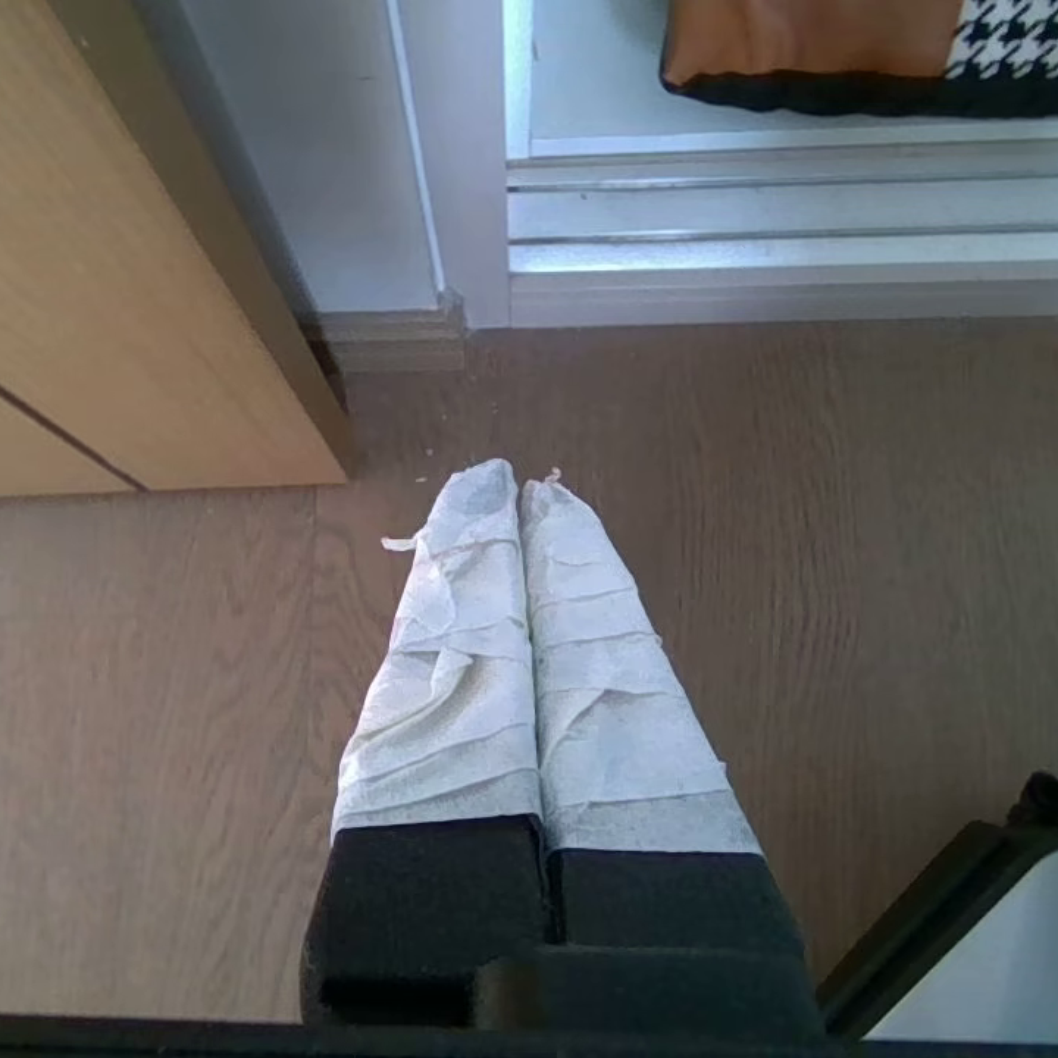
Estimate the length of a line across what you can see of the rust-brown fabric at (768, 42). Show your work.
Actual size ≈ 17.5 cm
Opposite edges: (666, 42), (951, 42)
Apparent size = 951 − 666 = 285 px
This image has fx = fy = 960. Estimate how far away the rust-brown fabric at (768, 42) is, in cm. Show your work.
Depth = focal length × actual size / apparent size = 960 × 17.5 / 285 = 58.9 cm
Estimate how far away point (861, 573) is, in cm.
67.2
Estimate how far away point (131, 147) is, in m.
0.318
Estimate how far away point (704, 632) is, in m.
0.672
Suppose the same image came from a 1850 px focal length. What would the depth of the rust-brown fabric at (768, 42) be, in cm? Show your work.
Depth = focal length × actual size / apparent size = 1850 × 17.5 / 285 = 113.6 cm
